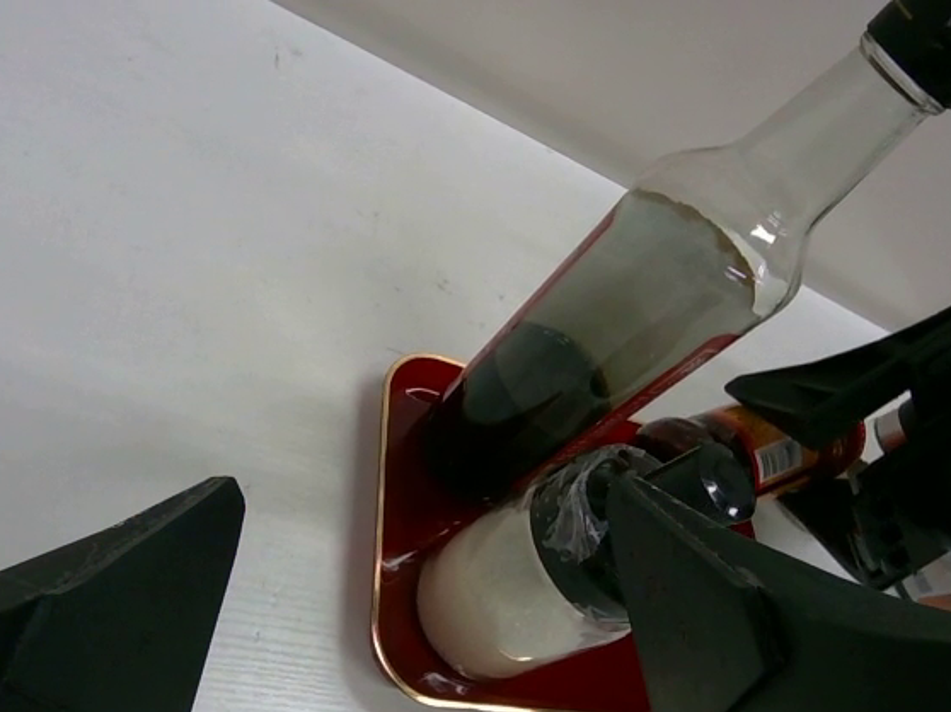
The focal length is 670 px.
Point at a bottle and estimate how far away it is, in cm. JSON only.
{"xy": [696, 256], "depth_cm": 20.3}
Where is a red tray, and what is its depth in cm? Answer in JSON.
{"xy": [597, 682], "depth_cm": 31.1}
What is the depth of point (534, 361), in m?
0.256
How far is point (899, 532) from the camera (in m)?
0.319
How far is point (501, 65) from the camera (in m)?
0.522
